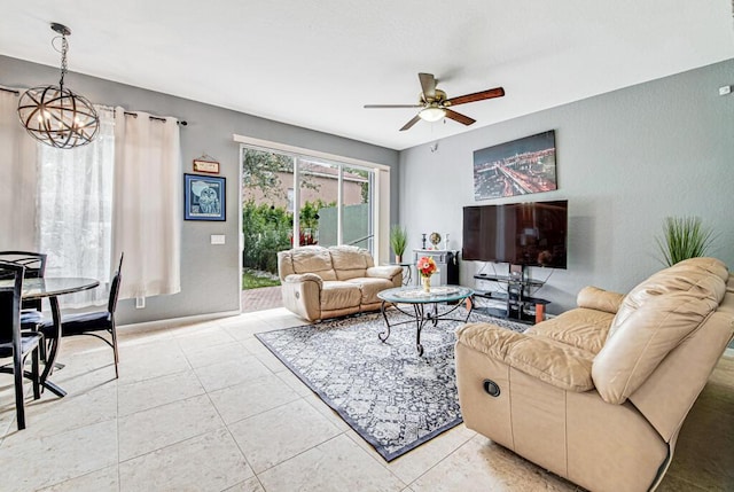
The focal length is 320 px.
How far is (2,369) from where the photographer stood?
6.17 ft

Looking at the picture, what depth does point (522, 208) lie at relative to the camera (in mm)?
3938

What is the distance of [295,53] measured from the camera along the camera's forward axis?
111 inches

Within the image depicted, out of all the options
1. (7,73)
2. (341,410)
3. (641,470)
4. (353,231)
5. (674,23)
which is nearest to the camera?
(641,470)

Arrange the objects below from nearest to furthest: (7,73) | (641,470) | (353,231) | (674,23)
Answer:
(641,470) < (674,23) < (7,73) < (353,231)

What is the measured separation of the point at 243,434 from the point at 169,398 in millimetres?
745

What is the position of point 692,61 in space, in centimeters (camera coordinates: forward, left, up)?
(288, -296, 168)

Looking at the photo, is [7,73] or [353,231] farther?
[353,231]

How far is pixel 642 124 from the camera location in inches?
130

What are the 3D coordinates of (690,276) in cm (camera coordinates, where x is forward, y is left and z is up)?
(134, -137, -13)

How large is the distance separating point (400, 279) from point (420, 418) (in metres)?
2.69

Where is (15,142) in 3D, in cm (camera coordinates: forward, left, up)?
(289, 321, 94)

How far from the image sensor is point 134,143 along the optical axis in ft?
11.3

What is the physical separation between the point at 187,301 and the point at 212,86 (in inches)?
99.3

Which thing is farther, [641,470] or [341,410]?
[341,410]

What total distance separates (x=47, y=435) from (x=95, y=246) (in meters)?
2.09

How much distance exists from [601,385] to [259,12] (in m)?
2.98

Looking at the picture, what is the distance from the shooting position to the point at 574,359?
133 cm

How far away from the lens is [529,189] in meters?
4.18

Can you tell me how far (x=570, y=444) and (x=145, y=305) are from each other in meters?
4.09

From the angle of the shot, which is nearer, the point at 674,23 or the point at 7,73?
the point at 674,23

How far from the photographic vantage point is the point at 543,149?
4.04 meters

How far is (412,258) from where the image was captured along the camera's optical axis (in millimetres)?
5895
